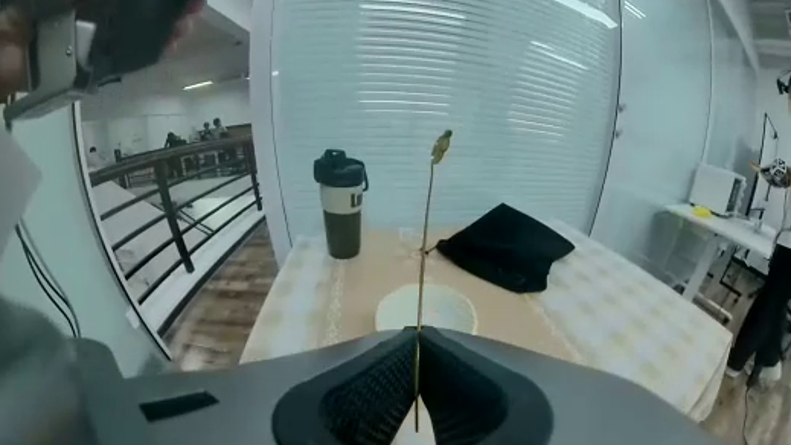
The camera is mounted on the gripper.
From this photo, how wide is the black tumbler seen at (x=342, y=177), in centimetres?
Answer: 7.6
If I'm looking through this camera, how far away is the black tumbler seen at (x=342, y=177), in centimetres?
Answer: 37.8
